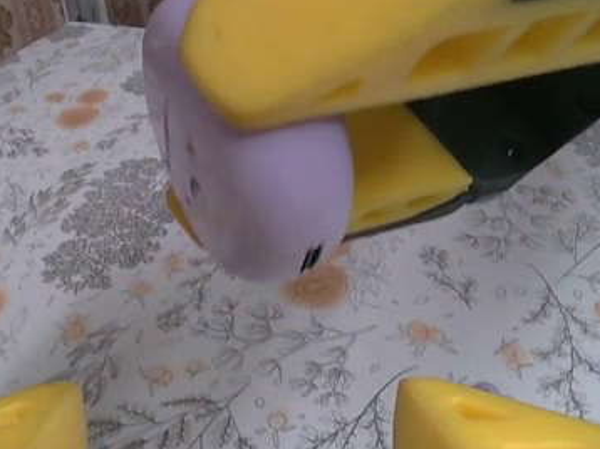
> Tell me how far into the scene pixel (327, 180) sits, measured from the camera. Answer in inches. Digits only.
3.5
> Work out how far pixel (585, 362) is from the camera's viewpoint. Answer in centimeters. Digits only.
34.8
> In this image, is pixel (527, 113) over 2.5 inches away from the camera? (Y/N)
Y.
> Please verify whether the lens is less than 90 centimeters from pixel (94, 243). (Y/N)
Y.
